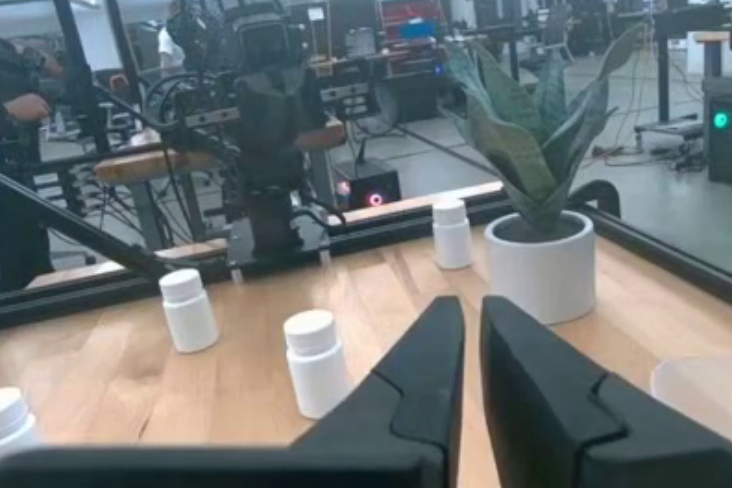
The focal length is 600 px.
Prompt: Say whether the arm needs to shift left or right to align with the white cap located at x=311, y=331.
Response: Left.

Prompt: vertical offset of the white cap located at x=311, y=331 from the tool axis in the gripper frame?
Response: 15.4 cm down.

